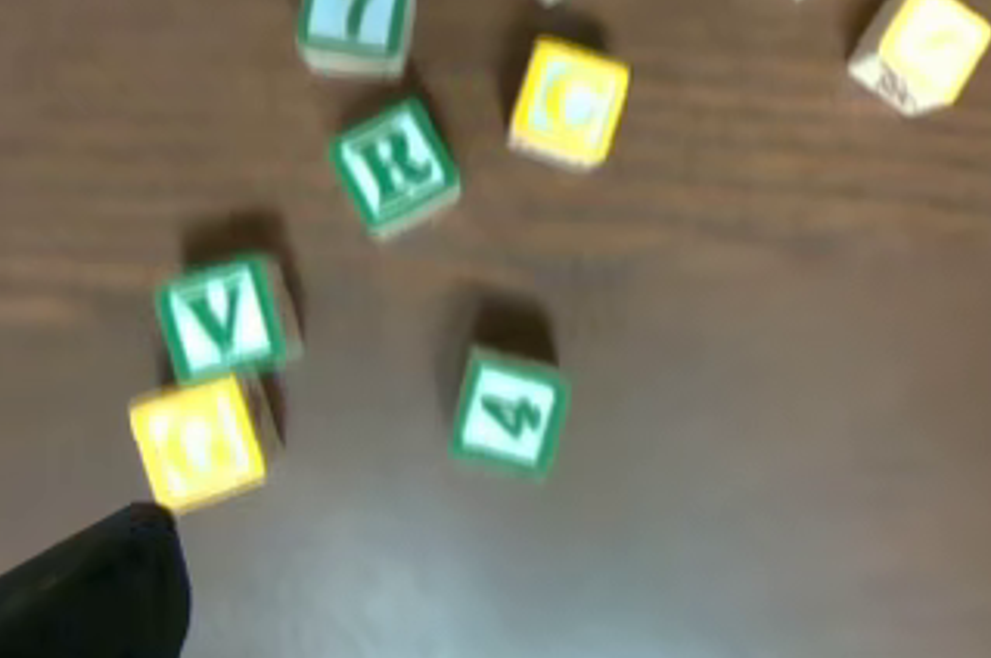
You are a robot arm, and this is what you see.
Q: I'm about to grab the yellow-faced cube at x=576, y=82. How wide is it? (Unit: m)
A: 0.029 m
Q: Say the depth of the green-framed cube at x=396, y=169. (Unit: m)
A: 0.294 m
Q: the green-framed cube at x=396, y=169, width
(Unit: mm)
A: 30 mm
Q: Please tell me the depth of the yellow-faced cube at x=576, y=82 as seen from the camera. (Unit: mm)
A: 304 mm
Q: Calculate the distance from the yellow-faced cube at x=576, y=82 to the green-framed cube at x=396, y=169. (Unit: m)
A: 0.059 m
